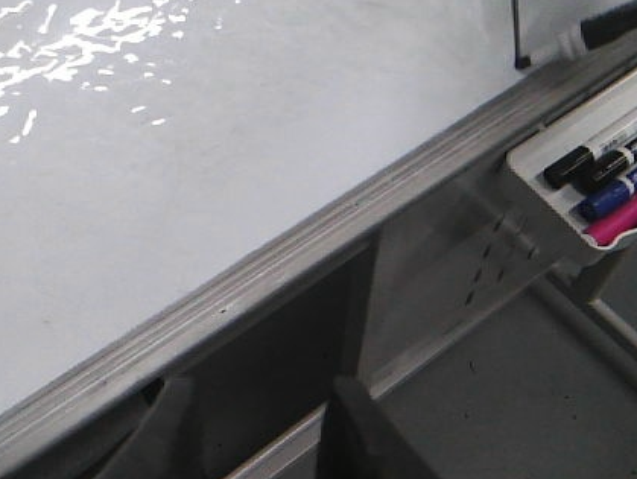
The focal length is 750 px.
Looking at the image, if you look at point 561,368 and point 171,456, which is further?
point 561,368

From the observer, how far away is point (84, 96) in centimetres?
23.8

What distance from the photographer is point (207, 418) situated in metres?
0.498

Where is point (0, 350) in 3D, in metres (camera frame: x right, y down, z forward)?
(-0.104, 0.036, 0.241)

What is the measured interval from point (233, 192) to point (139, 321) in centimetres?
5.8

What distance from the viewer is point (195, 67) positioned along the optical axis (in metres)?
0.255

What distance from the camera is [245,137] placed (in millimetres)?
270

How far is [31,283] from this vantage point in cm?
24.1

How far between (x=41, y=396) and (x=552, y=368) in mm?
1023

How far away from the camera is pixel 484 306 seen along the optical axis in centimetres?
73.9

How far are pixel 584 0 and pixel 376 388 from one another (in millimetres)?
425

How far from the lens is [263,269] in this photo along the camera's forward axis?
0.283 metres

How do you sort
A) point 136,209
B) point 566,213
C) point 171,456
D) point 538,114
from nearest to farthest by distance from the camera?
point 171,456 < point 136,209 < point 538,114 < point 566,213

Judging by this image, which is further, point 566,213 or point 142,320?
point 566,213

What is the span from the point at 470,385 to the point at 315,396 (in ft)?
1.913

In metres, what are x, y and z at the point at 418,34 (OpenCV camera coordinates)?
(0.039, -0.081, 0.298)

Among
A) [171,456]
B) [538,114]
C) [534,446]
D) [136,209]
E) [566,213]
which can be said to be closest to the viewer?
[171,456]

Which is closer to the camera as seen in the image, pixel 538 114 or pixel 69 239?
pixel 69 239

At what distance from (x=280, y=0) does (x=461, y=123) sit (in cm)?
9.6

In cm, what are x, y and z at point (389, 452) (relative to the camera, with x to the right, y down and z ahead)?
(0.8, 2.5, 9.0)

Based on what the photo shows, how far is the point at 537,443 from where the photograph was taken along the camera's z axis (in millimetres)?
1101

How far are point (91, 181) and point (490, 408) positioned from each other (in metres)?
0.974

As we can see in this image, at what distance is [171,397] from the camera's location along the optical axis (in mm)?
101
